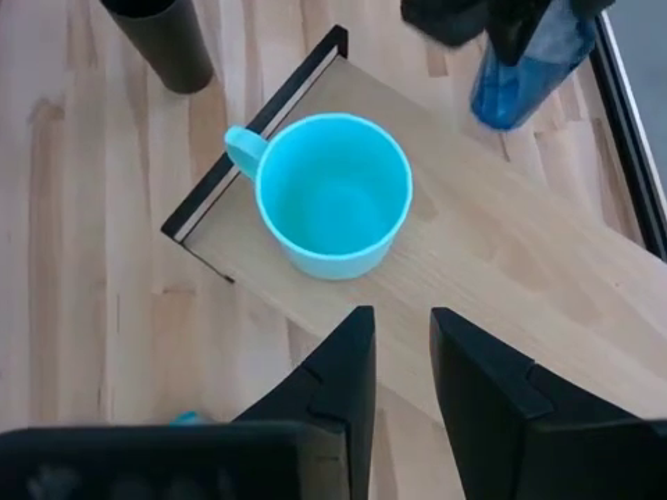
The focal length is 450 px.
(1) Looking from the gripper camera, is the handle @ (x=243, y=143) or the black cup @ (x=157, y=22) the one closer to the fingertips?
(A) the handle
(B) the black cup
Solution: A
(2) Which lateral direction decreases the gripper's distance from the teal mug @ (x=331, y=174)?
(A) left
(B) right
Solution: A
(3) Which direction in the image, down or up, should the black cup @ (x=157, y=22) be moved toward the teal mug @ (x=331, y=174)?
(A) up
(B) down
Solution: B
